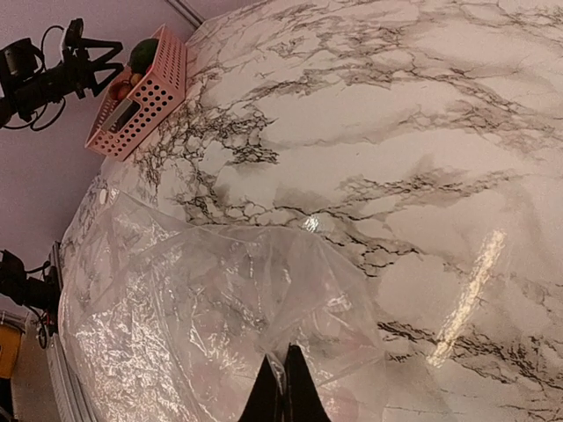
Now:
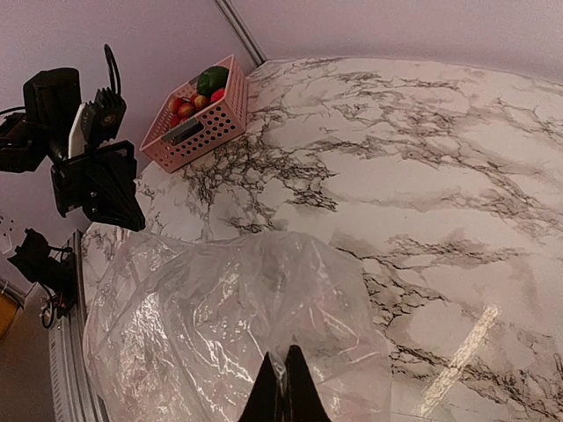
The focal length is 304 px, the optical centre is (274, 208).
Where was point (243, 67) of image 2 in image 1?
[180, 34]
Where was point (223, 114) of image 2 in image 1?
[156, 87]
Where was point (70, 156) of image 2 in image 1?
moved
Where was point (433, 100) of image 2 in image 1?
[375, 15]
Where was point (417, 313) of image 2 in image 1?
[386, 274]
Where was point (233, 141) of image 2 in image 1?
[174, 111]
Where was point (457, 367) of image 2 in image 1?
[446, 341]
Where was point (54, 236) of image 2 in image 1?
[34, 254]
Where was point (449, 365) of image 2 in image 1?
[434, 339]
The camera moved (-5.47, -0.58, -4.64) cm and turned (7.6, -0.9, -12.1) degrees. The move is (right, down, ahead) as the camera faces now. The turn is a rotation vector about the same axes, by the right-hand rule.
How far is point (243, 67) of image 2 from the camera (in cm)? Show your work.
Same point in image 1: (180, 34)
Lens distortion: too large to triangulate
Depth ≈ 84.9 cm
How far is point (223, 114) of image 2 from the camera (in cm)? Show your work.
Same point in image 1: (156, 87)
Lens distortion: too large to triangulate
Depth ≈ 51.4 cm
